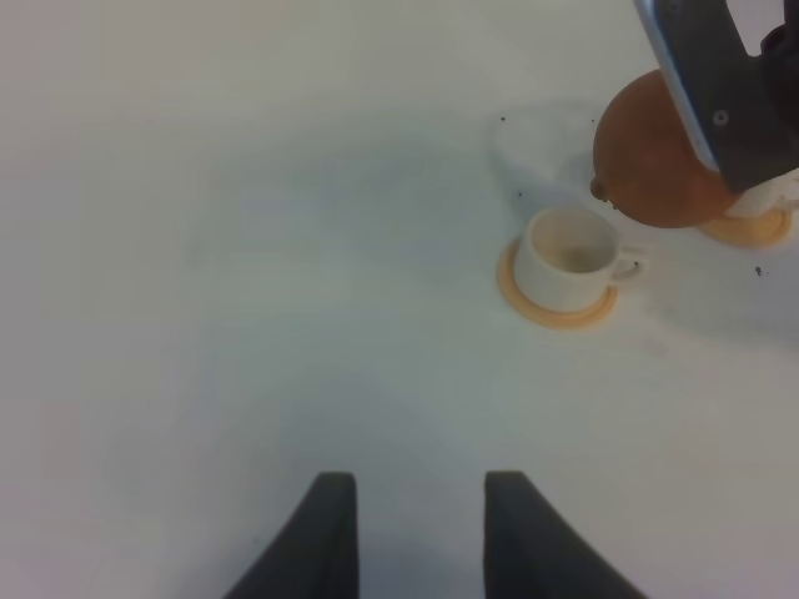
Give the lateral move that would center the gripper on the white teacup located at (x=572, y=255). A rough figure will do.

Best guess: 10 centimeters to the right.

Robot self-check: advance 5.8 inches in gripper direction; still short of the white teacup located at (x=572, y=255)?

Yes

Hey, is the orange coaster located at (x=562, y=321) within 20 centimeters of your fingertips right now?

No

